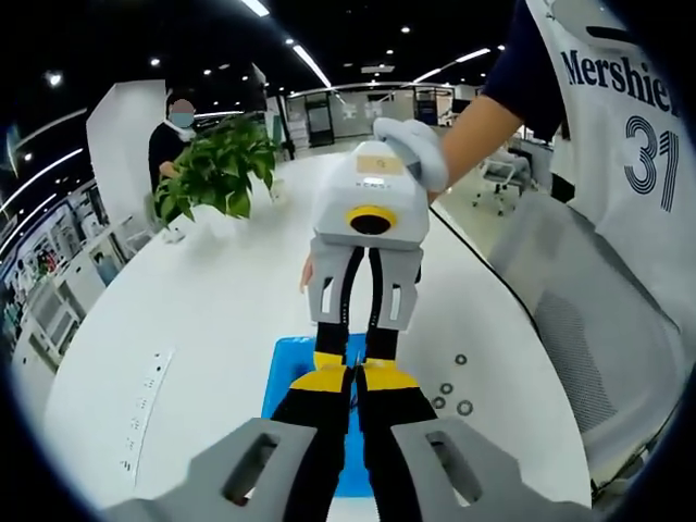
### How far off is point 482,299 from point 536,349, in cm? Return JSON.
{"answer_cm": 12.3}

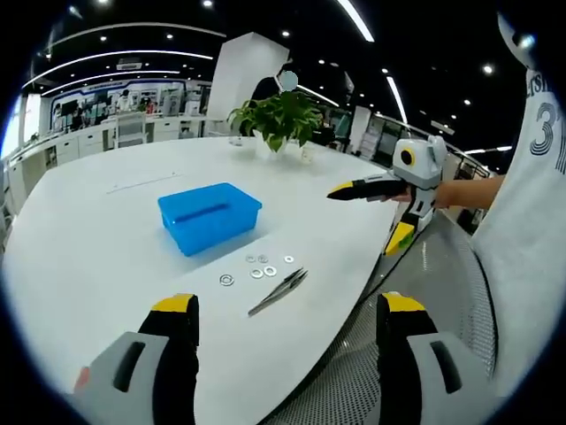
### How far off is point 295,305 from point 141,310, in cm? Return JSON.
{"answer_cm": 20.6}

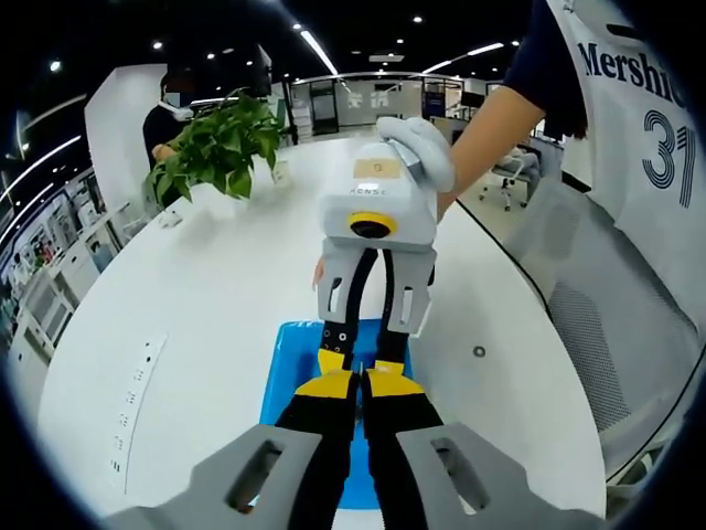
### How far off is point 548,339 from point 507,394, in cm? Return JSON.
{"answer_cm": 10.6}

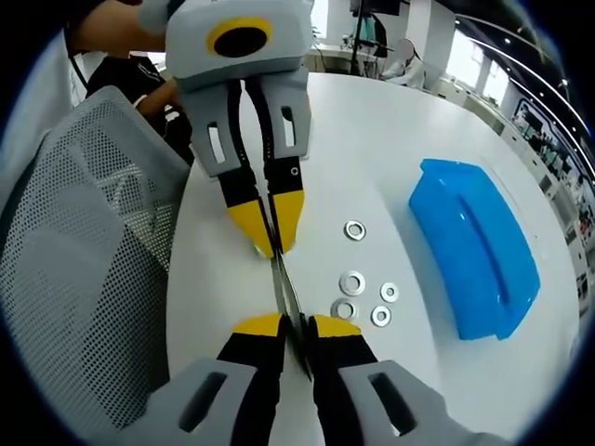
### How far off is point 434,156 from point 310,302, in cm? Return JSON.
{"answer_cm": 29.1}

